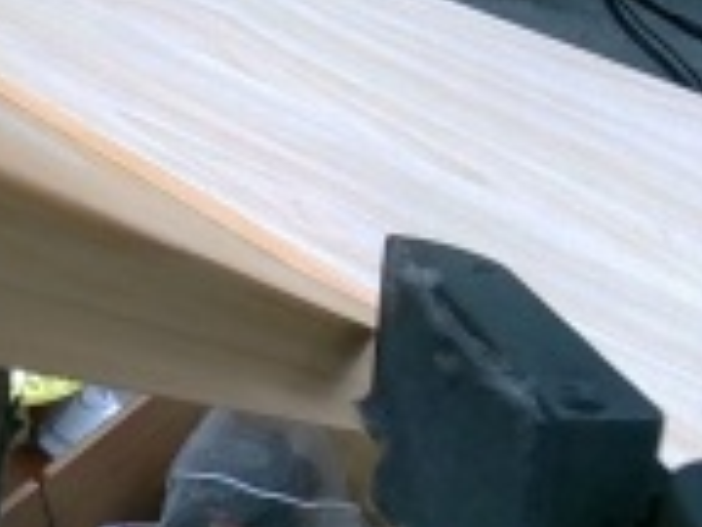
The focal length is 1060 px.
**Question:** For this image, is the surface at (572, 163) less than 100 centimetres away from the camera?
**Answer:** Yes

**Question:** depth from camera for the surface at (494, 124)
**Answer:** It's about 47.3 centimetres away.

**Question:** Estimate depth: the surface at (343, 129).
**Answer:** 45.8 centimetres or so.

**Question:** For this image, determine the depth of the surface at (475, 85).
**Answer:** The camera is 49.2 centimetres from the surface at (475, 85).

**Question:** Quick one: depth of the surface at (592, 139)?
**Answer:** It's about 47.1 centimetres away.

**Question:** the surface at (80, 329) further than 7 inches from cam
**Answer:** No

